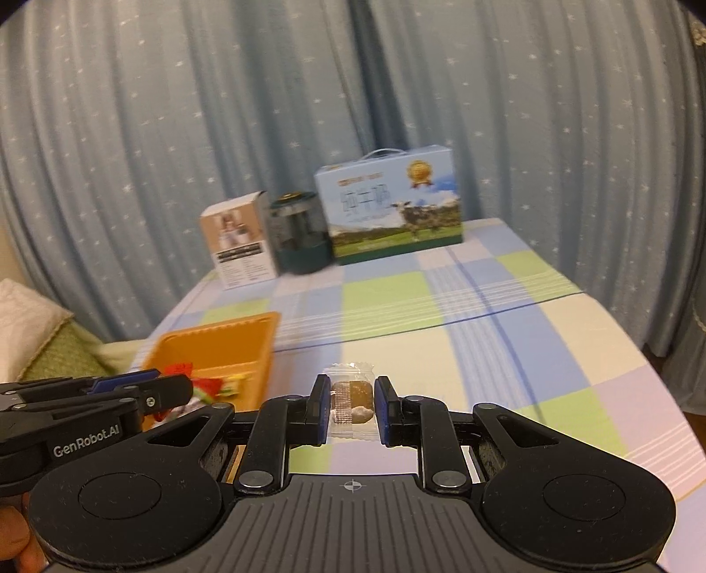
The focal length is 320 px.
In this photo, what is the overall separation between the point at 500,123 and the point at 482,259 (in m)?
0.430

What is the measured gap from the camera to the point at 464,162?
0.777m

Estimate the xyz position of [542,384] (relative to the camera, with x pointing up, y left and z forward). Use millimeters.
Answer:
(-90, -216, 322)

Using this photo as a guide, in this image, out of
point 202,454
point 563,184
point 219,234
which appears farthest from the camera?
point 563,184

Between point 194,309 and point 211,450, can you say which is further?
point 194,309

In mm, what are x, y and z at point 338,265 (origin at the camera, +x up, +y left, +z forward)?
(85, 30, 715)

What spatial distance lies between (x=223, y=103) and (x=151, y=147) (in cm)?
27.3

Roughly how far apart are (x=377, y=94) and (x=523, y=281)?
55.8 centimetres

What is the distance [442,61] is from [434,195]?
394 millimetres

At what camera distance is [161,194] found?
85.4 cm

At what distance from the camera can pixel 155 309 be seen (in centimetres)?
110.8

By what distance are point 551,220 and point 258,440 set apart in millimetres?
1009

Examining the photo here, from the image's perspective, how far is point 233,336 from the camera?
470 millimetres

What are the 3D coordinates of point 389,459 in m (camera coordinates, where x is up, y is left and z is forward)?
(-0.152, -0.037, 0.298)

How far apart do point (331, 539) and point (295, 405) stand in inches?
2.22

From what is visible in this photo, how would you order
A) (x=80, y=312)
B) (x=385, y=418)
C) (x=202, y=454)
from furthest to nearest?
(x=80, y=312), (x=385, y=418), (x=202, y=454)

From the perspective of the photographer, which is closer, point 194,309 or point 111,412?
point 111,412

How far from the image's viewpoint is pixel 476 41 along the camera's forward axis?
595 millimetres

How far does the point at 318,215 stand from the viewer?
677mm

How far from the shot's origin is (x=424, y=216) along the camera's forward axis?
655mm

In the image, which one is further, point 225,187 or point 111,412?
point 225,187

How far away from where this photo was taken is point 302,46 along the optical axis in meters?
0.592

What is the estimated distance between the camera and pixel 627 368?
0.952 feet
